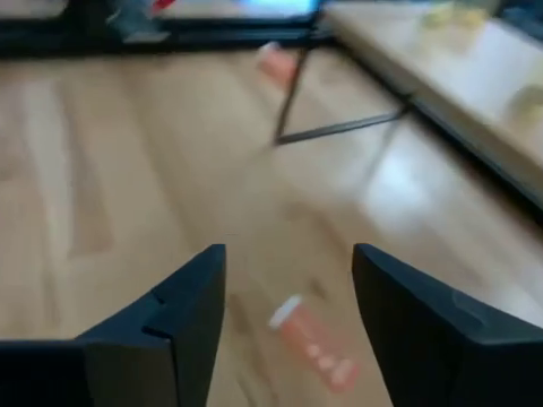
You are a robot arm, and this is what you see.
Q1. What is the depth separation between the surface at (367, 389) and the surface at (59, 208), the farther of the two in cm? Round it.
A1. 4

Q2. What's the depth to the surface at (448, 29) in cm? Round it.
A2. 32

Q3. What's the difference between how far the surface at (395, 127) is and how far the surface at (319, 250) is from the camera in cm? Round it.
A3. 16

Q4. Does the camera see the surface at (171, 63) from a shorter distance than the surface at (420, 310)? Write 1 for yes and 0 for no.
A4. 0

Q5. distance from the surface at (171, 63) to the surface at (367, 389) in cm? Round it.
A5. 42

